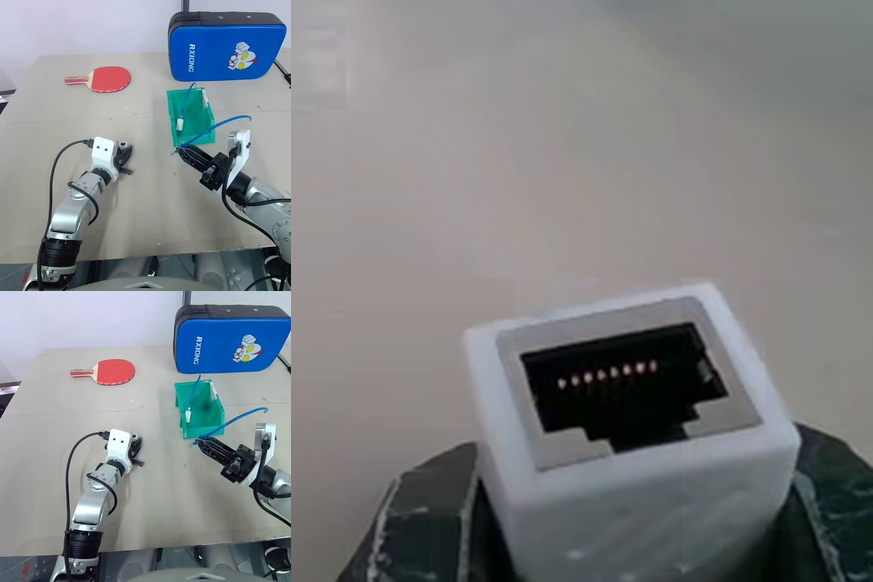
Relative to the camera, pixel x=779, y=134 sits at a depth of 6.2 inches.
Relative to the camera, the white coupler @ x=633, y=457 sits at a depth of 2.8 inches.
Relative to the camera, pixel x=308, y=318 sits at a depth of 4.8 inches.
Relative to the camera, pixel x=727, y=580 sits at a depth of 3.1 inches.
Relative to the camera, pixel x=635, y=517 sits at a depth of 2.9 inches.
